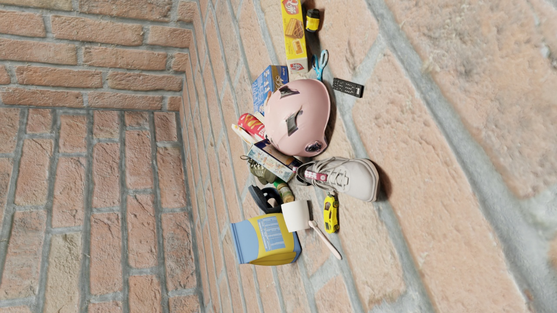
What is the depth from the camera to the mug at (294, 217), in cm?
125.2
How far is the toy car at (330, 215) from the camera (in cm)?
109.1
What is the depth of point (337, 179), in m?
0.917
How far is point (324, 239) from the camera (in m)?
1.129
